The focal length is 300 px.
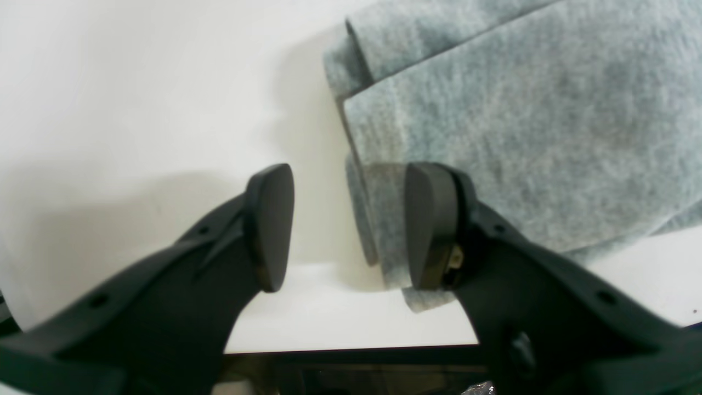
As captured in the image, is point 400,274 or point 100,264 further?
point 100,264

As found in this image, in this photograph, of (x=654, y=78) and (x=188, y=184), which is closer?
(x=654, y=78)

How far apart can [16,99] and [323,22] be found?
0.216 meters

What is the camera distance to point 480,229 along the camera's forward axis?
0.081 m

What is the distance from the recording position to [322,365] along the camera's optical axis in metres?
0.193

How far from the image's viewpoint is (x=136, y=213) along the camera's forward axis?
0.194 metres

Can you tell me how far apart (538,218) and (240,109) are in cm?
15.4

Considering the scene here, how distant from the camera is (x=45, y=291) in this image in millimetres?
230

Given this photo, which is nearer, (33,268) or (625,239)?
(625,239)

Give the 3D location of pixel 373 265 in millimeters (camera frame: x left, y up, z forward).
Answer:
(-9, -35, 164)

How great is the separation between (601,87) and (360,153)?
10.0 centimetres

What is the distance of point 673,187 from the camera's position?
118 mm

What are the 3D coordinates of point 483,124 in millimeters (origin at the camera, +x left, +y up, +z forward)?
(-54, 33, 128)

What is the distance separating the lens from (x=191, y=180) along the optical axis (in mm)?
179

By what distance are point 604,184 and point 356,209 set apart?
10.9 cm

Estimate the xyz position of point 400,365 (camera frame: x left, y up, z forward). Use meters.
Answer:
(-0.027, -0.100, 0.180)

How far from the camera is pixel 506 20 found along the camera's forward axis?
0.121m

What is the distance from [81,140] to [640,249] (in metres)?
0.319

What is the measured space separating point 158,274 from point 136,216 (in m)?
0.168

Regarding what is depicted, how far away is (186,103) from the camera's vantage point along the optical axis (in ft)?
0.551

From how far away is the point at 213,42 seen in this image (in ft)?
0.511
